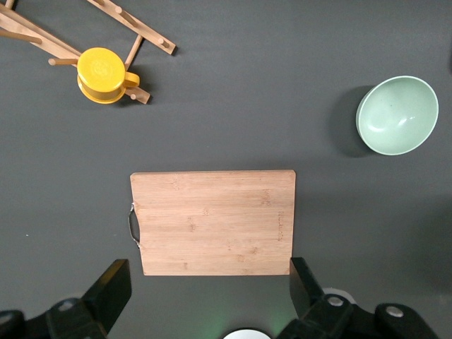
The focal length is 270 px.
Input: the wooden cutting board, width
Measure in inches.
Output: 12.8
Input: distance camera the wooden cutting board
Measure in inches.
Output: 22.7
